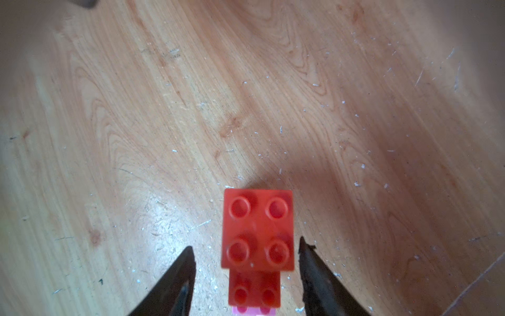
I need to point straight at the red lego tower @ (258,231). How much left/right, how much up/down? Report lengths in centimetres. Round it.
0 cm to the right, 2 cm up
